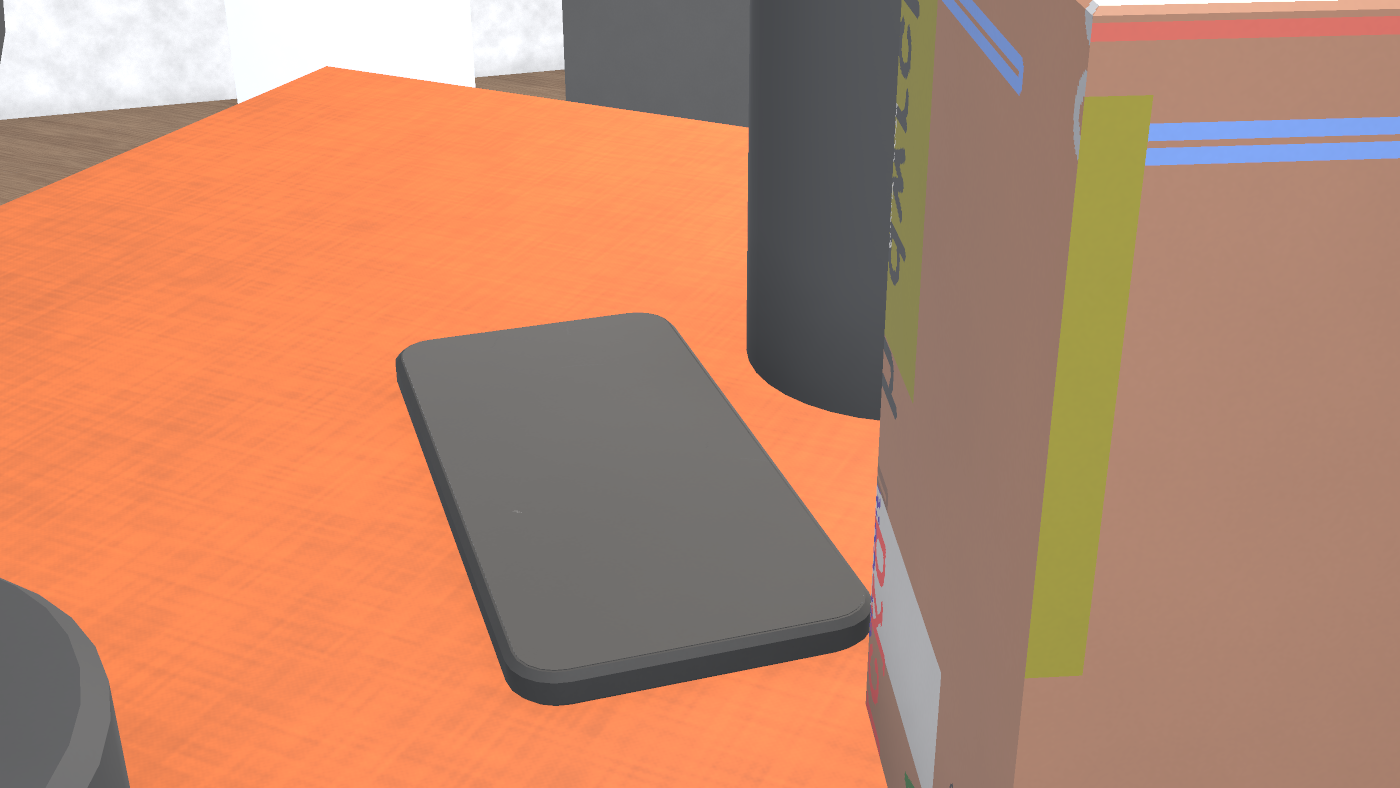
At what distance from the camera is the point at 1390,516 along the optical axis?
0.652 ft

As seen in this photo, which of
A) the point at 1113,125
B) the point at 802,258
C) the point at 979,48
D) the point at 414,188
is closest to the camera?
the point at 1113,125

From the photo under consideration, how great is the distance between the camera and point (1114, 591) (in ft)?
0.658

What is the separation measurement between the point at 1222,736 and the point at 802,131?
229mm

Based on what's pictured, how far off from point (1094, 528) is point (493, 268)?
1.143 ft

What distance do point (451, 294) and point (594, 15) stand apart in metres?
0.436

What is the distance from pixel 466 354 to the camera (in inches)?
17.71

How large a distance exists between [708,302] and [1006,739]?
29.5cm

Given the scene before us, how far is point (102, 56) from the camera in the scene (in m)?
2.809

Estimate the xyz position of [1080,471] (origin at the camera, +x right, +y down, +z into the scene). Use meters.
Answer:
(0.043, 0.009, 0.193)

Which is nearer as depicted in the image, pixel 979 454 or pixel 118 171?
pixel 979 454

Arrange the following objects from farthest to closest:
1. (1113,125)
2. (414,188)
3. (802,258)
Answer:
(414,188), (802,258), (1113,125)

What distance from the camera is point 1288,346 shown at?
0.187 meters

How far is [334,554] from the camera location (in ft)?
1.241

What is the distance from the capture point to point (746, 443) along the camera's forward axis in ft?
1.332

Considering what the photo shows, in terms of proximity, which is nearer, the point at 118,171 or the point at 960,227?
the point at 960,227

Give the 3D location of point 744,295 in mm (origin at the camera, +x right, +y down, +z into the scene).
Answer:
(13, -29, 504)

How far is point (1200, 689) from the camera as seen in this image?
208mm

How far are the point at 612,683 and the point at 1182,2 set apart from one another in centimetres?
19.6

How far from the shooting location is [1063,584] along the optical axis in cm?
20.0

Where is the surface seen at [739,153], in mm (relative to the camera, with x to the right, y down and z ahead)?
(14, -87, 617)

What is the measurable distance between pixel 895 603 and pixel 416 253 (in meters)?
0.283
